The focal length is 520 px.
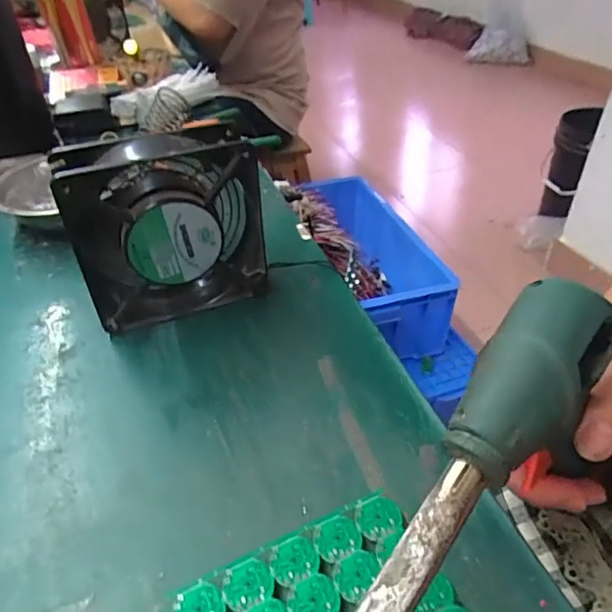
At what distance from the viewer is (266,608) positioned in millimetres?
210

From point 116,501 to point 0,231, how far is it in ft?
1.091

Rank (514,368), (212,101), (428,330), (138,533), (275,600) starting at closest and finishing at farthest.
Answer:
(514,368), (275,600), (138,533), (212,101), (428,330)

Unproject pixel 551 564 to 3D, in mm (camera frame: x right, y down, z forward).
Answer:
(132, 139, 279)

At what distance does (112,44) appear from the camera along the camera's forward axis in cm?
100.4

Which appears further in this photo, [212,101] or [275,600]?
[212,101]

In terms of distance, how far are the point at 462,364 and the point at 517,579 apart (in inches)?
32.09

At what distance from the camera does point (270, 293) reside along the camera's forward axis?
384 millimetres

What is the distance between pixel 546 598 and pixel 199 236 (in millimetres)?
268

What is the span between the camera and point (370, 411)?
298mm

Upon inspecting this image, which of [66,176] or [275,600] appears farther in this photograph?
[66,176]

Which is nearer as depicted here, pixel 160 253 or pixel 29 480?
pixel 29 480

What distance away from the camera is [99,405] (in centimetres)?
30.8

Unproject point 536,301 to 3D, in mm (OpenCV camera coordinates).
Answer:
(93, -2, 208)

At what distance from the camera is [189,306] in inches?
14.86

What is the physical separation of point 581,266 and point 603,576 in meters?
1.702

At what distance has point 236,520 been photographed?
0.812 ft

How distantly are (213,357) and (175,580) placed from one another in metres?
0.141

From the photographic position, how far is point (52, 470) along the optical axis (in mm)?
274

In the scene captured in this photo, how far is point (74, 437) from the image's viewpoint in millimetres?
291

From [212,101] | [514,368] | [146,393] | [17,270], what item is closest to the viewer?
[514,368]

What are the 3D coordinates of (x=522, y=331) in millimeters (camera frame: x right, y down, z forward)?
(84, 10, 200)

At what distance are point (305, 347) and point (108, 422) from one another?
12.9 centimetres
